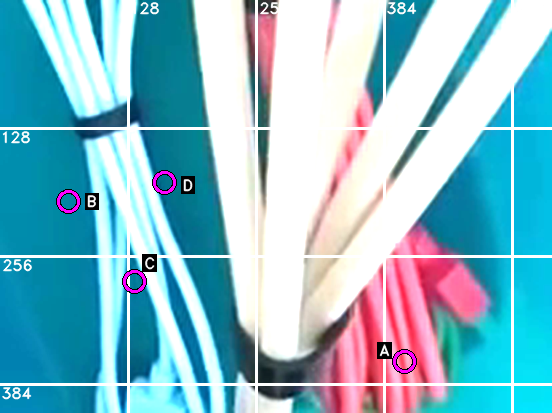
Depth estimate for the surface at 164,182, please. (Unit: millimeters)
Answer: about 188 mm
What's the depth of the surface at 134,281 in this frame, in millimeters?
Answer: about 188 mm
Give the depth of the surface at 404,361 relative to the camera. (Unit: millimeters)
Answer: about 173 mm
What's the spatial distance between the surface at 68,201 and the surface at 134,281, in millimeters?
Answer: about 23 mm
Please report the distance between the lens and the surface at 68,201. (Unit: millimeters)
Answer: about 186 mm
